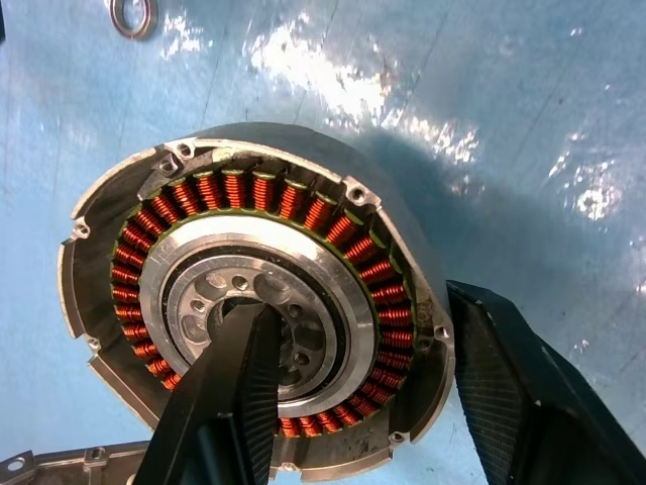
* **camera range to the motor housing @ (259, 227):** 87mm
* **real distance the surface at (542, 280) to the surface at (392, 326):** 53mm
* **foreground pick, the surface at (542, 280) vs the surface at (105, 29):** The surface at (542, 280)
